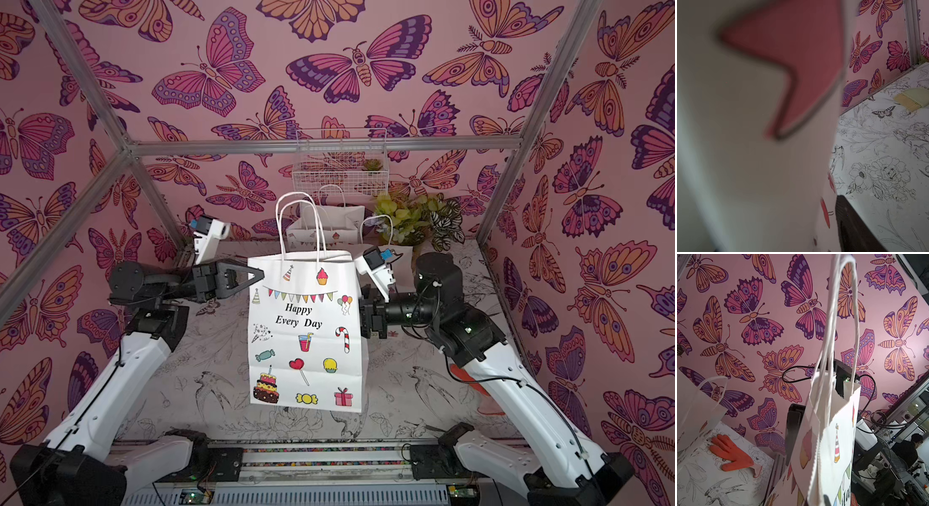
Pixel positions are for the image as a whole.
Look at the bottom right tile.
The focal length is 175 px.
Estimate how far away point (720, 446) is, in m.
0.646
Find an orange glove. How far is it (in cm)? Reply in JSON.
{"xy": [732, 453], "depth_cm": 65.7}
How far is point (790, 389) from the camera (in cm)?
76.7
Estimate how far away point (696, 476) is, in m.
0.520
